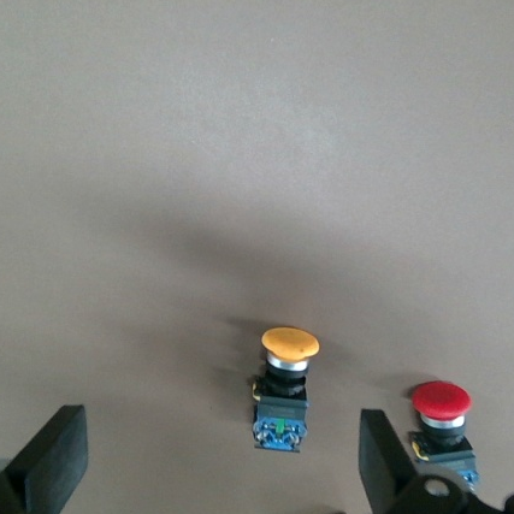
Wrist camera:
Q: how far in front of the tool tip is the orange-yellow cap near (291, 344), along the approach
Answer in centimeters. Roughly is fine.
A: around 14 centimeters
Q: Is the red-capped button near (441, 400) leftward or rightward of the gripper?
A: right
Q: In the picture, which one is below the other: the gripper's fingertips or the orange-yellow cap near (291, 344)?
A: the gripper's fingertips
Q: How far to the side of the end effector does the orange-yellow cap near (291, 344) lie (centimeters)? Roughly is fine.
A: 3 centimeters to the right
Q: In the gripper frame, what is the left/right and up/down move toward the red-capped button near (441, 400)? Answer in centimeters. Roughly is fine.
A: 14 centimeters to the right, 6 centimeters down
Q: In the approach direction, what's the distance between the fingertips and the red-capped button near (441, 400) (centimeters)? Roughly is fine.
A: around 15 centimeters
